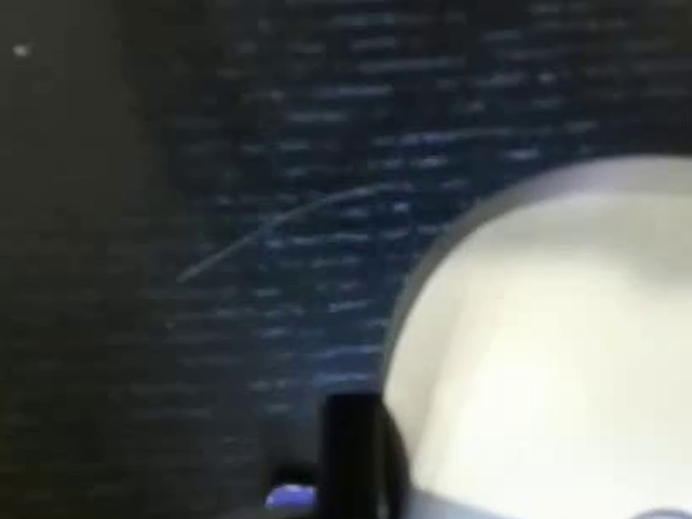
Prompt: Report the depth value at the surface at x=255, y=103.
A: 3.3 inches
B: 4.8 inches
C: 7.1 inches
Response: C

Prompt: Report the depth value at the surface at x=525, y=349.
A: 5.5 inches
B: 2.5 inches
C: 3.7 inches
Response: A

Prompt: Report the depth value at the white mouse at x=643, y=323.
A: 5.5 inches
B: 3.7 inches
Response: A

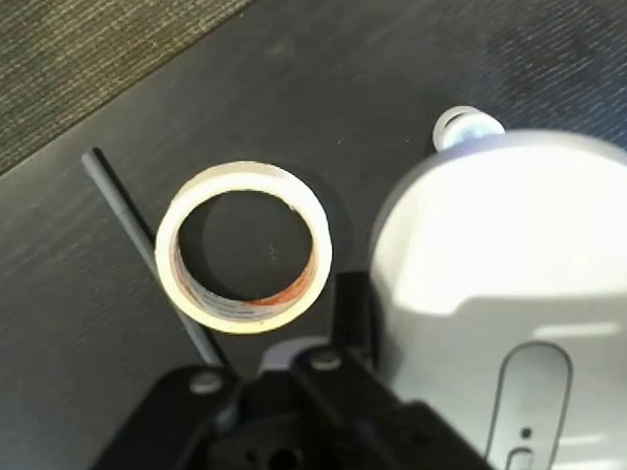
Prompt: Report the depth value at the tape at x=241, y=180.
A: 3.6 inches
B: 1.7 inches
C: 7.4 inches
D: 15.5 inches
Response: D

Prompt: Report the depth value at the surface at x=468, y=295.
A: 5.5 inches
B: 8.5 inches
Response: A

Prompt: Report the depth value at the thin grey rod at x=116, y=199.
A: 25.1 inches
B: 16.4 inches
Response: B

